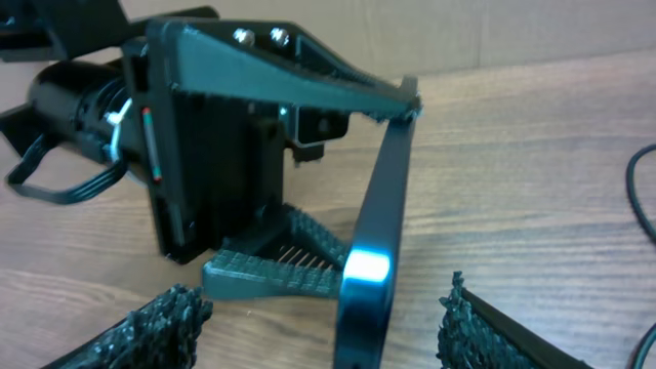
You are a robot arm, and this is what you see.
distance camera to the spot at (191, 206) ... 14 centimetres
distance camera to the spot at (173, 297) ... 8 centimetres
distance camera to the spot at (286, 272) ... 14 centimetres
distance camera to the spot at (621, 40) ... 40 centimetres
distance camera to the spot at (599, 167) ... 30 centimetres
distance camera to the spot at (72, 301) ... 36 centimetres
